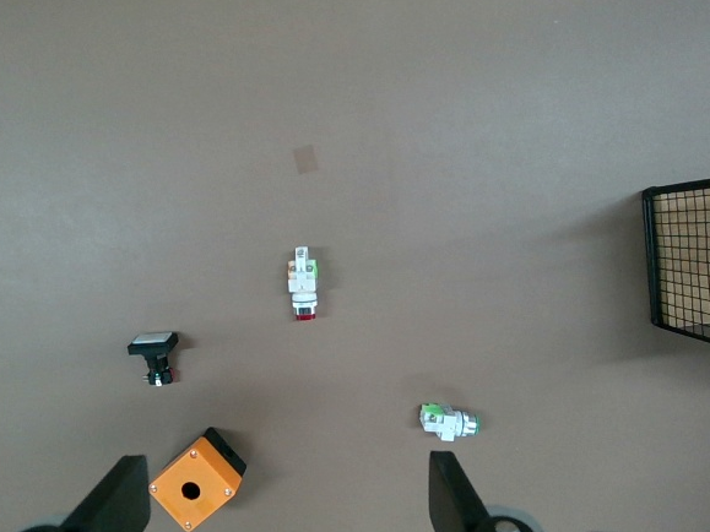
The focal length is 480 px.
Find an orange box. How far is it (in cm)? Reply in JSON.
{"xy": [201, 478], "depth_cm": 52.8}
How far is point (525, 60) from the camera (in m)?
0.517
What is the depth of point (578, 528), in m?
0.570
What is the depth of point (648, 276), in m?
0.531
